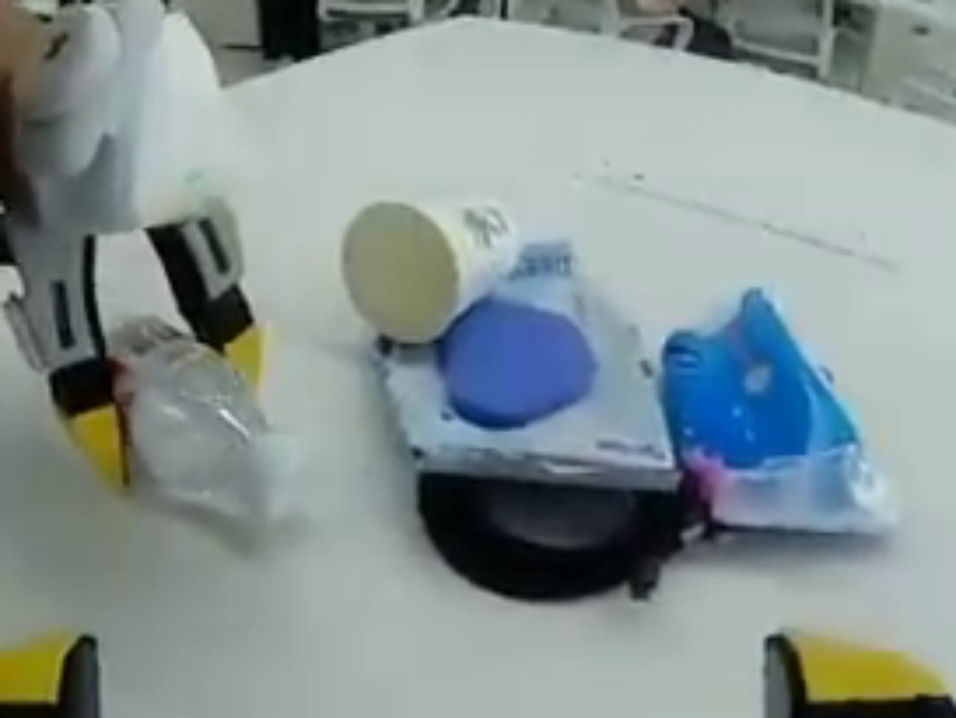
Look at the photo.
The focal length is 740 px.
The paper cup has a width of 0.08 meters.
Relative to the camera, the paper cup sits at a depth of 0.35 meters.
